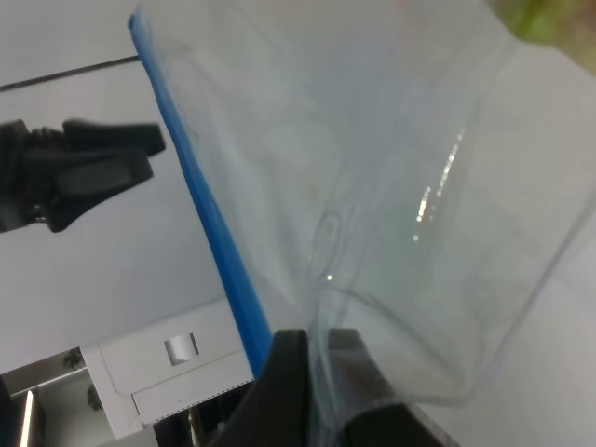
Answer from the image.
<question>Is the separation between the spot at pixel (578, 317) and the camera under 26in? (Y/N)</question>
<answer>Y.</answer>
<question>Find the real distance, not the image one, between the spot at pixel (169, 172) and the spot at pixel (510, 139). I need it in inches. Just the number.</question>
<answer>22.2</answer>
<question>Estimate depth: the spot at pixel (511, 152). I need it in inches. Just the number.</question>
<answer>12.2</answer>
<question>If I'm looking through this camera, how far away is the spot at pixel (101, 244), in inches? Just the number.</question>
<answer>32.0</answer>
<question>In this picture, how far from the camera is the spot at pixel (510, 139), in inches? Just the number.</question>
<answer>12.2</answer>
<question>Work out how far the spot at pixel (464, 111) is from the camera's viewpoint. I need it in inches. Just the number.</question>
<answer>13.1</answer>
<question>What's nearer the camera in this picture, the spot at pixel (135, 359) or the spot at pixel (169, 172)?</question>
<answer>spot at pixel (169, 172)</answer>
